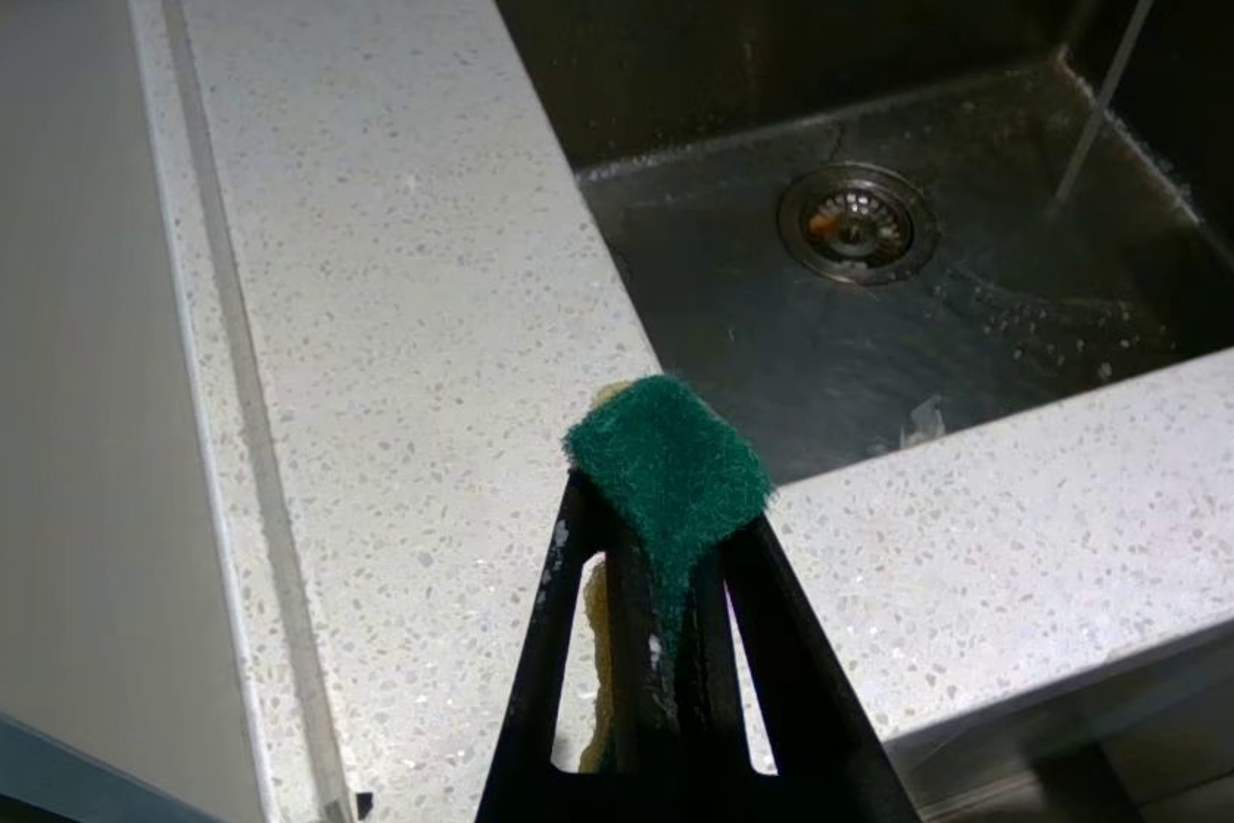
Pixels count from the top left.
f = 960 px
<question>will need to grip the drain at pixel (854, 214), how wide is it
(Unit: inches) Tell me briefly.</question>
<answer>The span of the drain at pixel (854, 214) from edge to edge is 5 in.</answer>
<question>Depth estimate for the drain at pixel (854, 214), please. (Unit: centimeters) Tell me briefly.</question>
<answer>The distance from the camera to the drain at pixel (854, 214) is 72 cm.</answer>
